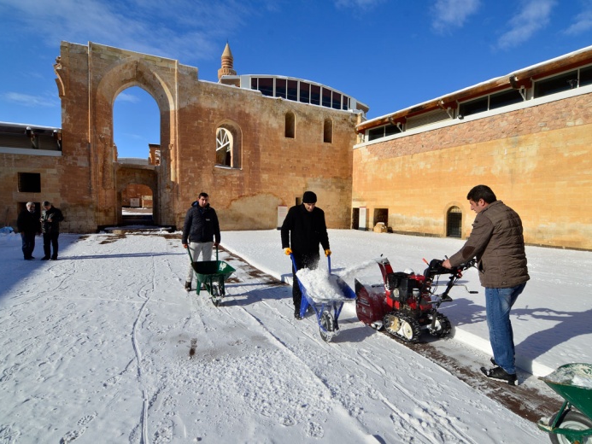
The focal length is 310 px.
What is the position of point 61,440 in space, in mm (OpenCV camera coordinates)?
(-1441, 1344, 1930)

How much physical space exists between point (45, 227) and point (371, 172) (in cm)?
1648

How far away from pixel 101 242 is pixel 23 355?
1001 cm

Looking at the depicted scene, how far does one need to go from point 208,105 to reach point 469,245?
681 inches

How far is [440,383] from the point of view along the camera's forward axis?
2599 mm

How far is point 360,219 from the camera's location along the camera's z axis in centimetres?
2036

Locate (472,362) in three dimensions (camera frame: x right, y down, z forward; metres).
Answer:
(1.72, 1.37, 2.98)

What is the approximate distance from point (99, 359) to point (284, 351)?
1750mm

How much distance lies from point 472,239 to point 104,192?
17.6 metres

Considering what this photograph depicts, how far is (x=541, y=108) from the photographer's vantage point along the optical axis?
11913 mm

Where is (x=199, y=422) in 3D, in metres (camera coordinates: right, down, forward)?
(-0.65, 1.35, 2.10)

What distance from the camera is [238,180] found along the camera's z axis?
715 inches

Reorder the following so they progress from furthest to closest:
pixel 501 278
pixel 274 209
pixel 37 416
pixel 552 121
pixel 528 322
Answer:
pixel 274 209, pixel 552 121, pixel 528 322, pixel 501 278, pixel 37 416

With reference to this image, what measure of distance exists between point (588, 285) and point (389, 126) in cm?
1576

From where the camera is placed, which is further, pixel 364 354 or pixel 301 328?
pixel 301 328

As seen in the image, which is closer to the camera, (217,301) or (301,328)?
(301,328)

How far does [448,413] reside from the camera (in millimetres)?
2221

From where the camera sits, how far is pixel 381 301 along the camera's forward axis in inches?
149

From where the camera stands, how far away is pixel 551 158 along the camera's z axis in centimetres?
1154

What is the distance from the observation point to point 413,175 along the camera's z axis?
17.0 meters

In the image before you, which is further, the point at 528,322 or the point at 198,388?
the point at 528,322

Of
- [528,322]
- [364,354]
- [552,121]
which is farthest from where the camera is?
[552,121]

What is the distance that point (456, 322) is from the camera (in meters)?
3.81
